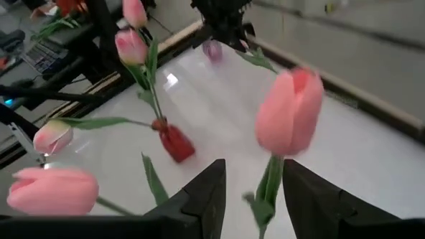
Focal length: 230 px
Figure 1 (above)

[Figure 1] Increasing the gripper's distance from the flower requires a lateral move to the right.
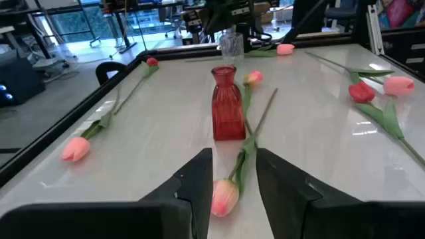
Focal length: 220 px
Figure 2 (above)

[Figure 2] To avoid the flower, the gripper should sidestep left.
